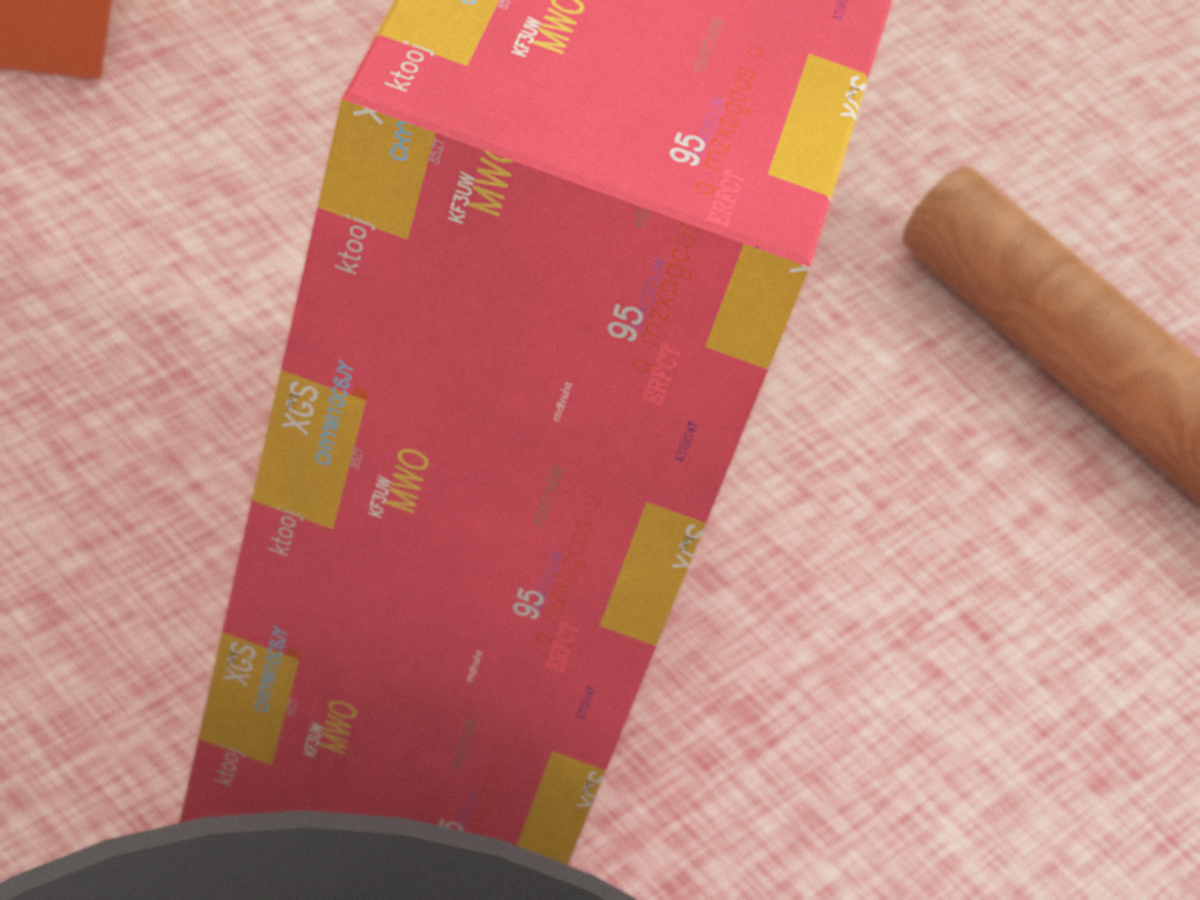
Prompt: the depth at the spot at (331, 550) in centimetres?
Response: 42.1

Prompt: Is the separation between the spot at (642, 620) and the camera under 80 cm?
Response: yep

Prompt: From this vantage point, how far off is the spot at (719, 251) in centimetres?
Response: 36.3

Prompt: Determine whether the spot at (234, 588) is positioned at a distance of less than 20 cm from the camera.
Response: nope

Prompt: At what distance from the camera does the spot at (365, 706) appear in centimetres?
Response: 44.4

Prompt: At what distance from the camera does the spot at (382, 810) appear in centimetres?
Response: 46.1

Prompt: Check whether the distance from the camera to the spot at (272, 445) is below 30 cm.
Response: nope

